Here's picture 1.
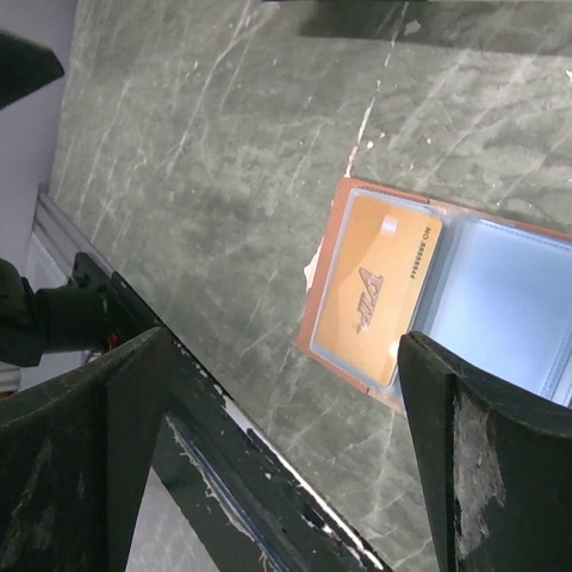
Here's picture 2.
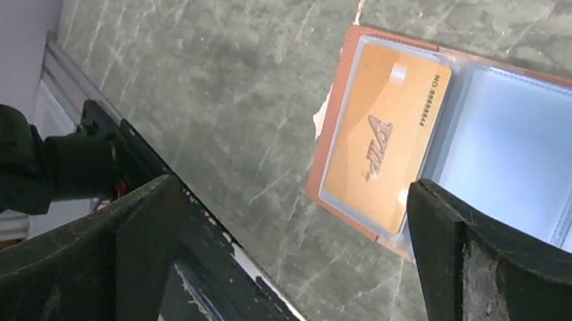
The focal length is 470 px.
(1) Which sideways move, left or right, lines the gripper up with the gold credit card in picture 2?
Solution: right
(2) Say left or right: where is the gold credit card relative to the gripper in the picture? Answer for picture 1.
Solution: right
